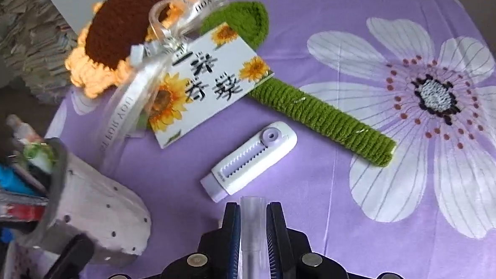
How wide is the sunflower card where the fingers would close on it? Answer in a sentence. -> The physical width of the sunflower card comes out to 10.5cm.
